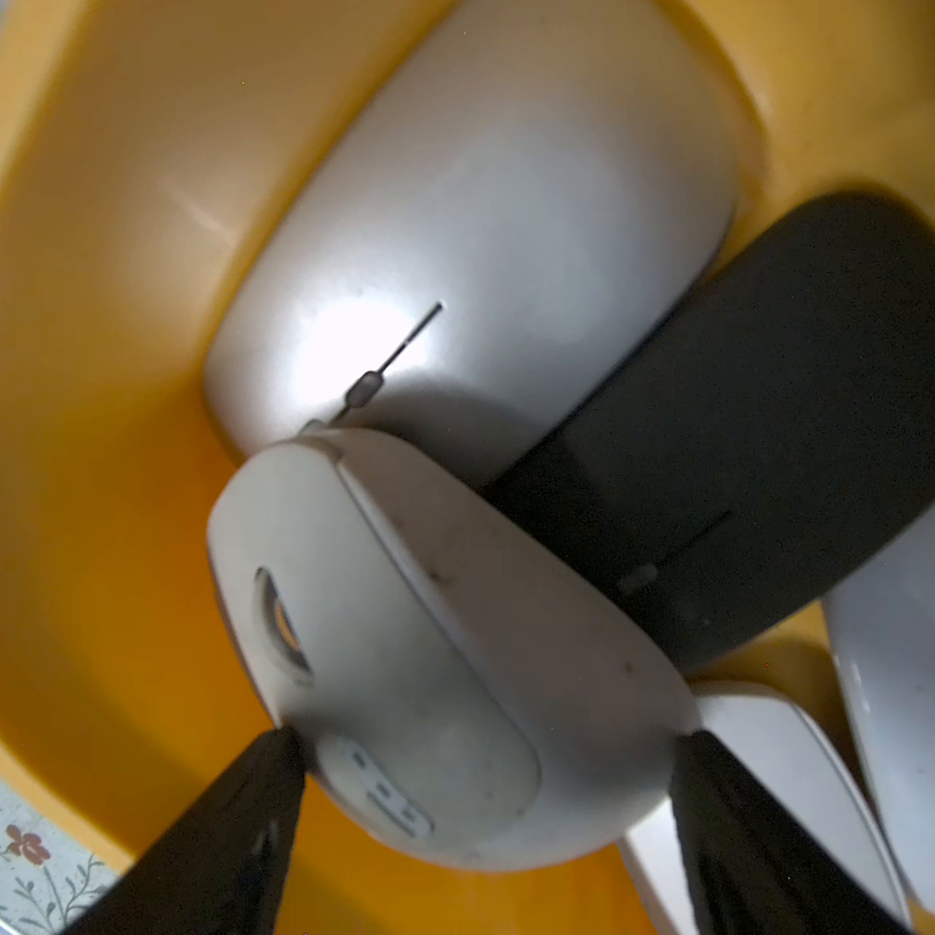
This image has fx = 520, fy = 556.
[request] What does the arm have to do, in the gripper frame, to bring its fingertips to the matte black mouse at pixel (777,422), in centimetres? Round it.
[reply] right: 5 centimetres, up: 5 centimetres, forward: 2 centimetres
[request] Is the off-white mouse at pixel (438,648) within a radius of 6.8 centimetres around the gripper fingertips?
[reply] yes
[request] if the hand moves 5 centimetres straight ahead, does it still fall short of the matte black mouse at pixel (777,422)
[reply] no
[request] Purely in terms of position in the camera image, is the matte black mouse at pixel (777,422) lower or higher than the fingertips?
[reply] higher
